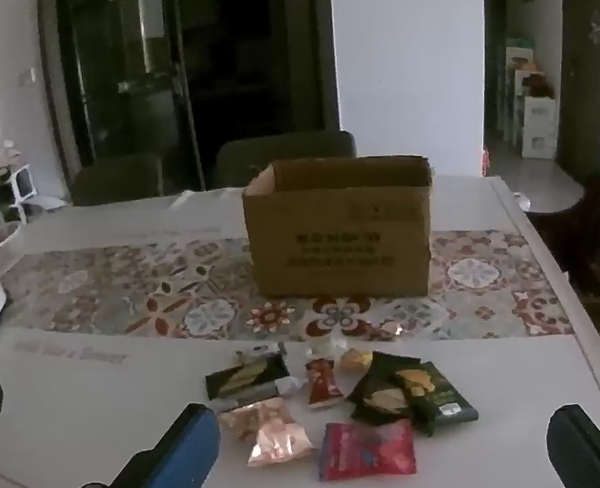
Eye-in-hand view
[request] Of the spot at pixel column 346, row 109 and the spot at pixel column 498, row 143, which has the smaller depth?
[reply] spot at pixel column 346, row 109
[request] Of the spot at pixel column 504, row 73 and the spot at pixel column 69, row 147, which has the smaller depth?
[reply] spot at pixel column 69, row 147
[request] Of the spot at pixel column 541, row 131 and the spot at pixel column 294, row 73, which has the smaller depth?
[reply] spot at pixel column 294, row 73
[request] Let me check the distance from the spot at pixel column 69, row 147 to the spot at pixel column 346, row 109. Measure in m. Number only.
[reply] 1.53
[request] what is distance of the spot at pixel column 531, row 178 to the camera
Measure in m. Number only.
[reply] 2.96
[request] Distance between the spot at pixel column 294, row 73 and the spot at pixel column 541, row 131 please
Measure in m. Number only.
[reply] 2.64
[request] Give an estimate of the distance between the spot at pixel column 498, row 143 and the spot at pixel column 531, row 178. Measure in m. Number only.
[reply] 0.94
